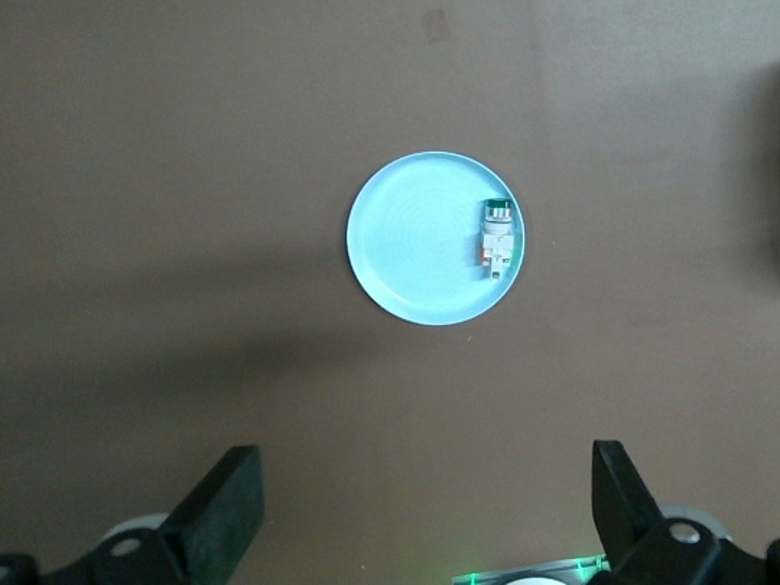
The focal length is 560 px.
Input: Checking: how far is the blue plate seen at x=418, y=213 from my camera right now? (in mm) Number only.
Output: 592
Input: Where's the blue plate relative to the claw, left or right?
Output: left
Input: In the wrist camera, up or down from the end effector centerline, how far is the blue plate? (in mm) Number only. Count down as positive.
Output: -58
